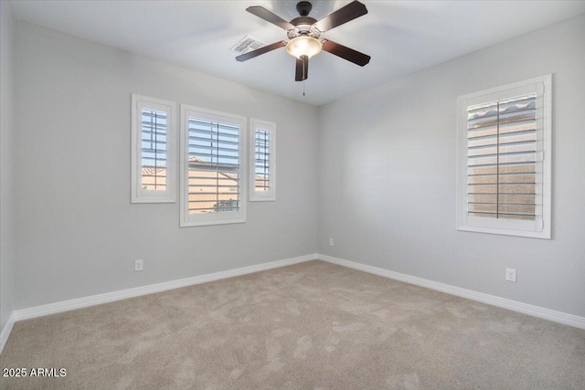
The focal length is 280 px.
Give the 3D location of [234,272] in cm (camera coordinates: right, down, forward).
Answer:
(-82, 110, 400)

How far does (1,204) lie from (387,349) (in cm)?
309

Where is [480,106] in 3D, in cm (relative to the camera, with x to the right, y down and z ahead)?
(204, -96, 308)

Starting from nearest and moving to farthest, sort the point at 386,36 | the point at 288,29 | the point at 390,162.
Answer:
1. the point at 288,29
2. the point at 386,36
3. the point at 390,162

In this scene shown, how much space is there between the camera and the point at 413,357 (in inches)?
79.6

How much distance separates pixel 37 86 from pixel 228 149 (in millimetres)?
2009

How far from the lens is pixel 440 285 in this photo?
3.42m

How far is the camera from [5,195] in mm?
2252

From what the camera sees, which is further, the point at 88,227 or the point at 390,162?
the point at 390,162

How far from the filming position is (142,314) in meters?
2.70

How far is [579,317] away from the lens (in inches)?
97.8

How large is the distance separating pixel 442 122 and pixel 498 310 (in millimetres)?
2118

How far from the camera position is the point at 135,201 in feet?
10.4

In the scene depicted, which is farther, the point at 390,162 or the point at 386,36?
the point at 390,162

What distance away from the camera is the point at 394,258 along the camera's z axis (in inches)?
154

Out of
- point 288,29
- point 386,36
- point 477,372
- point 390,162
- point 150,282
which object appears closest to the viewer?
point 477,372

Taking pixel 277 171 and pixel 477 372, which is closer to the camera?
pixel 477 372

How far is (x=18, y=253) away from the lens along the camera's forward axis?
2580 millimetres

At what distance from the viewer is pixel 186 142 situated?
354 centimetres

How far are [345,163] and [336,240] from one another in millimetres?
1285

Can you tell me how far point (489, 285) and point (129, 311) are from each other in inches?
146

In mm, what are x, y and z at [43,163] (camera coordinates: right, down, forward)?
(-2362, -295, 2691)

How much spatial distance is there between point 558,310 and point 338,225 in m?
2.76
